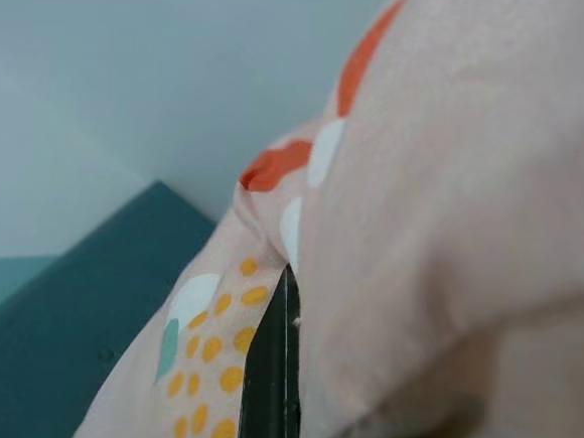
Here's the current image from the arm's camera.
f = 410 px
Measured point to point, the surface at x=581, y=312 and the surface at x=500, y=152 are 0.028 metres apart.
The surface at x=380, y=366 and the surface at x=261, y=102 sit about 0.826 metres from each other.
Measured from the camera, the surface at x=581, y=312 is 0.062 metres away.
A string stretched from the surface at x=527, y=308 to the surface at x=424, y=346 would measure 0.017 metres.
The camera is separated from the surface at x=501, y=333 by 0.064 metres.
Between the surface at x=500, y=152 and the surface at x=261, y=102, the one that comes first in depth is the surface at x=500, y=152.
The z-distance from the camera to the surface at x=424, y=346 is 0.065 metres.
